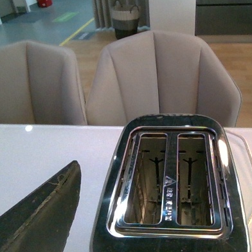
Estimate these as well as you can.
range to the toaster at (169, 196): 26.8 cm
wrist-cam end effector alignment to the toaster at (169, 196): left 0.3 cm and down 14.0 cm
